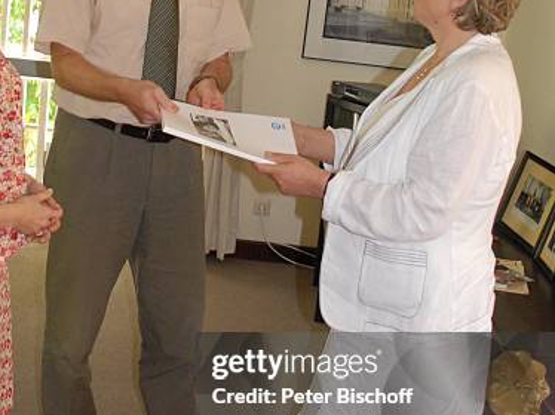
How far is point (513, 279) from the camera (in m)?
3.215
